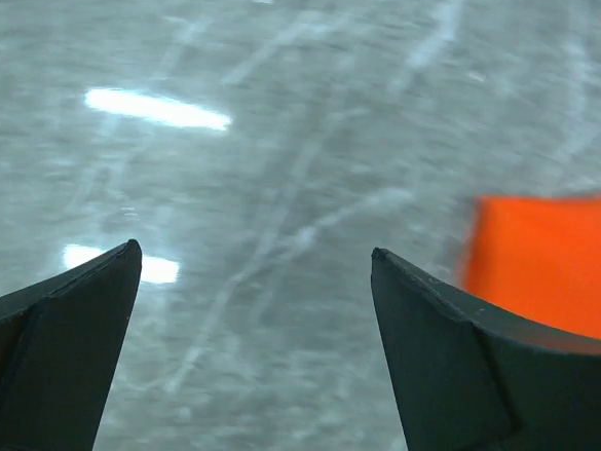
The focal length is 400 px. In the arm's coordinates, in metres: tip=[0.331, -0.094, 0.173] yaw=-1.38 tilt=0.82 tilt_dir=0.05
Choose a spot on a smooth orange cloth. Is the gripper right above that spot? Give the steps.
Smooth orange cloth: at (533, 263)
Spot straight below the gripper: (233, 214)
Gap right in the image ≈ 0.239 m
Gap up in the image ≈ -0.039 m
Image right, in the arm's axes = (cos(yaw), sin(yaw)) = (cos(-1.38), sin(-1.38)) = (0.190, -0.982)
Image up, in the arm's axes = (-sin(yaw), cos(yaw)) = (0.982, 0.190)
Move = gap right × image right + gap up × image up = 0.239 × (0.190, -0.982) + (-0.039) × (0.982, 0.190) = (0.007, -0.242) m
Goal = tip + move = (0.331, -0.094) + (0.007, -0.242) = (0.338, -0.336) m
Length of the move = √(0.007² + (-0.242)²) = 0.242 m
Lined up (within 0.02 m)? 0.242 ≥ 0.02, so no
